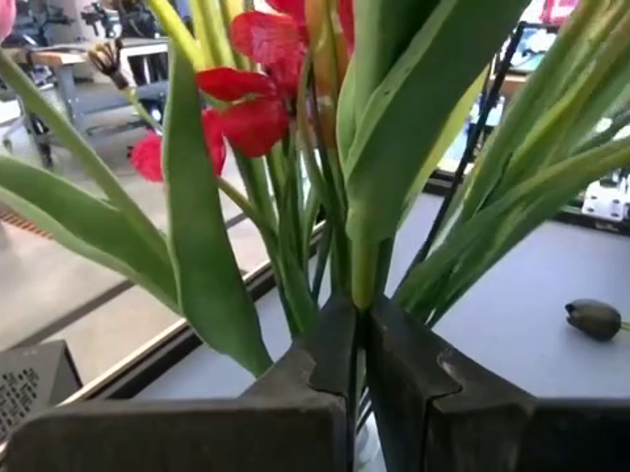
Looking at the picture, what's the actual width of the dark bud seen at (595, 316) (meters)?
0.032

